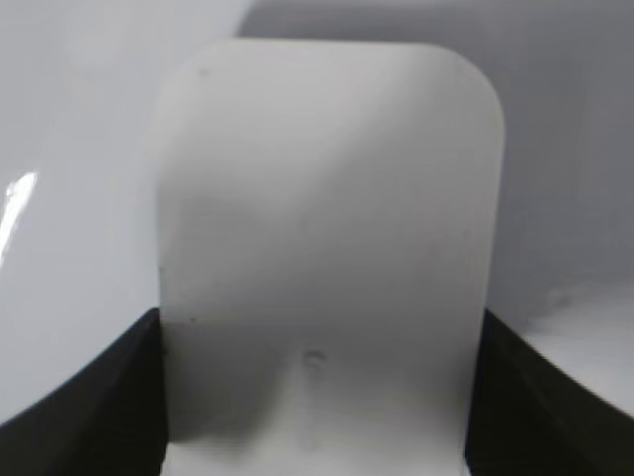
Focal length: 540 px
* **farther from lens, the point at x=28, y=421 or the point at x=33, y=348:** the point at x=33, y=348
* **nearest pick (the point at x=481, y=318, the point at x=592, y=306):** the point at x=481, y=318
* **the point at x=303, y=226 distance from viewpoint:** 97 mm
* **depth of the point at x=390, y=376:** 103 mm
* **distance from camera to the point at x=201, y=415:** 110 mm
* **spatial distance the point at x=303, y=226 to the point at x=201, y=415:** 45 mm
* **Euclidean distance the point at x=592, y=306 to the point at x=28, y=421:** 123 mm
